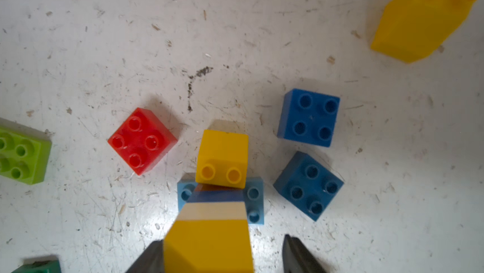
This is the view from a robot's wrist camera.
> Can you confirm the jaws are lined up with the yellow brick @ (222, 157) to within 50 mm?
Yes.
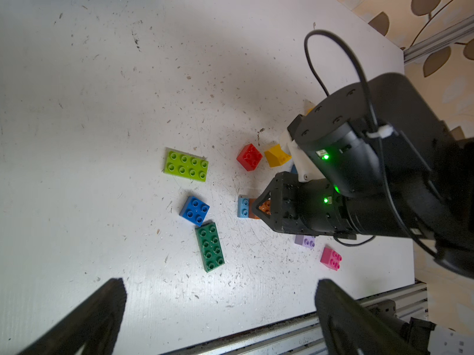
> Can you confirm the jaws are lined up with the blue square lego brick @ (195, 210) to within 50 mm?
No.
